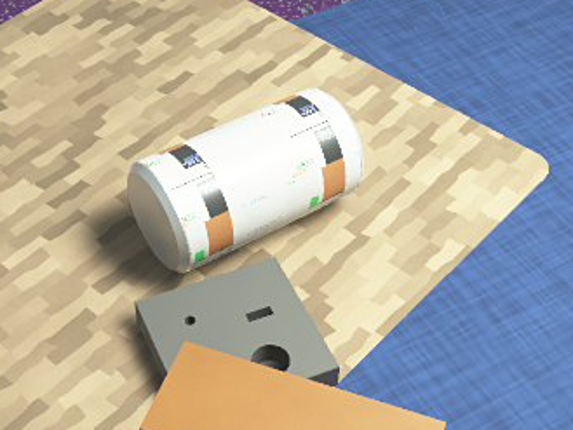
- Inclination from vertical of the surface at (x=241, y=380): 90 deg
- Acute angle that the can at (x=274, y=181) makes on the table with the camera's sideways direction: 34 deg
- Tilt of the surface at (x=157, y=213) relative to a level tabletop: 89 deg
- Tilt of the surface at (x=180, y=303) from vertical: 90 deg
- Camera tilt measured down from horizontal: 46 deg
